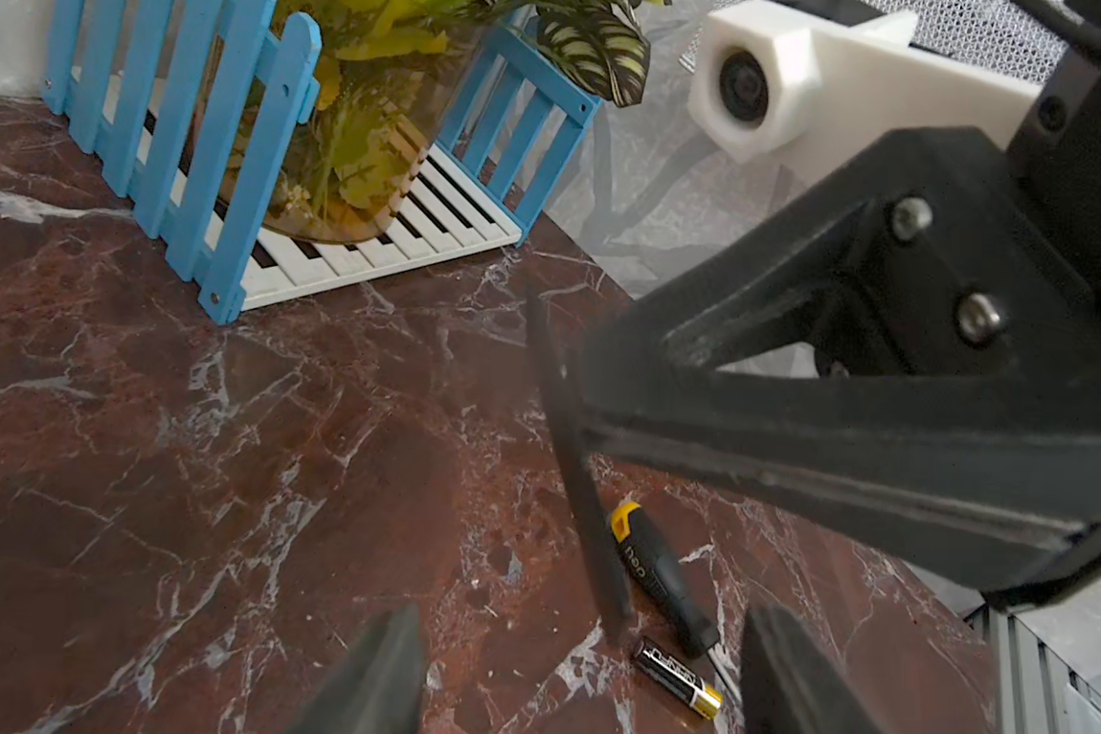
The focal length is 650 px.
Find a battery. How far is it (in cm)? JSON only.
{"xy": [675, 677], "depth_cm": 33.8}
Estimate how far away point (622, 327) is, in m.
0.11
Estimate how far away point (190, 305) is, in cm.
35.9
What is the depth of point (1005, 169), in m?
0.12
